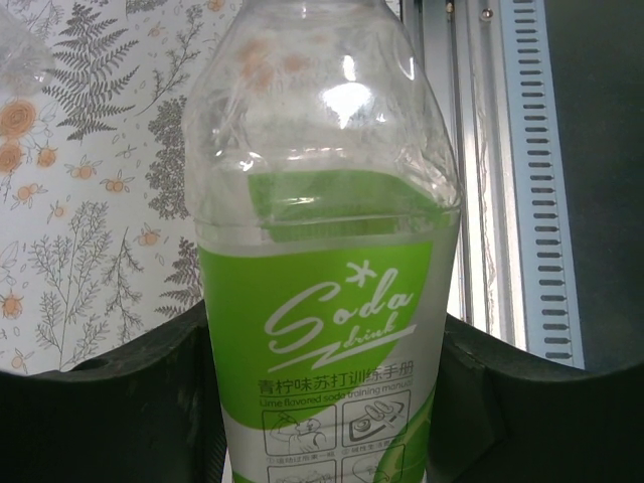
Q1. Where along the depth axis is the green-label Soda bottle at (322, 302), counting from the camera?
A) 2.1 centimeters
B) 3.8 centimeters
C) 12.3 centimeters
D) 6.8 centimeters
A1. D

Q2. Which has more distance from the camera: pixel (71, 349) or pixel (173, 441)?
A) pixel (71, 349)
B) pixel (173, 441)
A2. A

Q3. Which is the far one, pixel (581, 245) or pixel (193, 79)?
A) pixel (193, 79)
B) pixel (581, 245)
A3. A

